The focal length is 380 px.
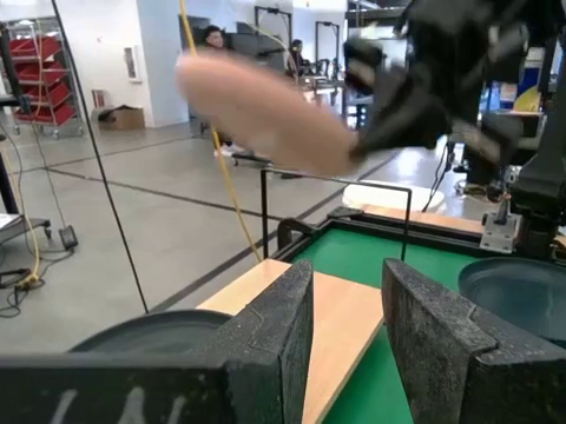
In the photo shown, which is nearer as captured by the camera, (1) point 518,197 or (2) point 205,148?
(1) point 518,197

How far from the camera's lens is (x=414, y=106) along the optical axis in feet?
1.063

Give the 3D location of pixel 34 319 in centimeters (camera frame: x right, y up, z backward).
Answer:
(-122.3, -53.5, -197.4)

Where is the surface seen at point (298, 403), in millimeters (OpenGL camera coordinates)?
(4, -41, -81)

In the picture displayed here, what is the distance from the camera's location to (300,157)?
12.90 inches

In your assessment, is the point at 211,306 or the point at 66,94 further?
the point at 66,94

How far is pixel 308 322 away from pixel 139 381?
6.0 centimetres

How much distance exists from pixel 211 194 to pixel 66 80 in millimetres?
4177

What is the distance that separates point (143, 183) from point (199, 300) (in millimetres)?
2349

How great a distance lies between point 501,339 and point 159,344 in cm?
37.9

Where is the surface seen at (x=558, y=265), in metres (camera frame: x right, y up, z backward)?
(0.442, -0.086, -0.573)

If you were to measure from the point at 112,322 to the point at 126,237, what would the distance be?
108.4 centimetres

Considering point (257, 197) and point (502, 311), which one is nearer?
point (502, 311)

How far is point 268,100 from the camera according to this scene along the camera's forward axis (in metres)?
0.304

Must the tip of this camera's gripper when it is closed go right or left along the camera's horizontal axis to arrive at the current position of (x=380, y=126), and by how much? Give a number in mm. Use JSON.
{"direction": "right", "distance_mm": 66}

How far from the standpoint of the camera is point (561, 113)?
1.756 feet

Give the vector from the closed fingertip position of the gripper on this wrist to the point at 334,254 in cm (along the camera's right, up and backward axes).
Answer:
(7.2, -5.5, -55.6)

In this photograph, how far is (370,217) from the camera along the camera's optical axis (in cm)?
77.8

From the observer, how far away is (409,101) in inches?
12.94

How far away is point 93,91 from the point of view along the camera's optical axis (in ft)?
21.103

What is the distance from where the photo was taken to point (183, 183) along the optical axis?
4002mm

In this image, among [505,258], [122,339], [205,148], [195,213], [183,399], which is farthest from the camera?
[205,148]

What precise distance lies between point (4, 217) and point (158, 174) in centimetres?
171.7

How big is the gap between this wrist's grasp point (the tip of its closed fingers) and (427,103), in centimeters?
26.3

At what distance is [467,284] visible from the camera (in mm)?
526

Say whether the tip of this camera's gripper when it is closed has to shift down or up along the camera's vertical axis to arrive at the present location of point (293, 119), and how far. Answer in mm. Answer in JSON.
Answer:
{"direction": "up", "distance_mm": 95}

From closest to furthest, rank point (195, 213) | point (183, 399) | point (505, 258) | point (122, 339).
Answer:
point (183, 399), point (122, 339), point (505, 258), point (195, 213)
